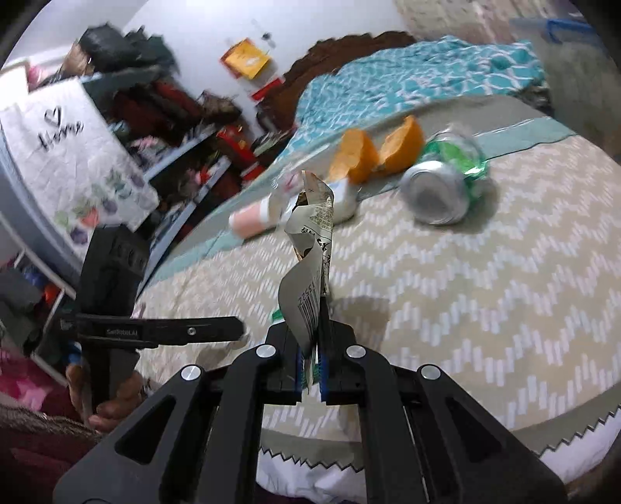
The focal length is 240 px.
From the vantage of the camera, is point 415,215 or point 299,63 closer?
point 415,215

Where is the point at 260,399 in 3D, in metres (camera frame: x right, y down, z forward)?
(-0.016, 0.047, 0.063)

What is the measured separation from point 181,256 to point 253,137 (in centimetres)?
213.1

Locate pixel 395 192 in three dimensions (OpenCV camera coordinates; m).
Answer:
(0.107, -0.071, 0.282)

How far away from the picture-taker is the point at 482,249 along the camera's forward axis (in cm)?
15.7

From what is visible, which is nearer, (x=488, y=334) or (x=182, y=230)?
(x=488, y=334)

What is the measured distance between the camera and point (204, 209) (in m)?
1.668

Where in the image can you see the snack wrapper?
[311,255]

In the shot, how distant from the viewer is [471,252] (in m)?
0.162

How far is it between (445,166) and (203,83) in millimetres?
2773

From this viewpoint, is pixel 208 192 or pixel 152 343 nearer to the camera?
pixel 152 343

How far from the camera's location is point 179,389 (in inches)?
2.16

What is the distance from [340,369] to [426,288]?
0.123m

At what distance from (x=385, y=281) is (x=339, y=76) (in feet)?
7.276

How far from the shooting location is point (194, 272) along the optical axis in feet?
1.554

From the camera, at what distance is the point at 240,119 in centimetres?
218.7

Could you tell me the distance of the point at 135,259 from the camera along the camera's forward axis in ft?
0.625

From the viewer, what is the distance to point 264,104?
6.923 feet
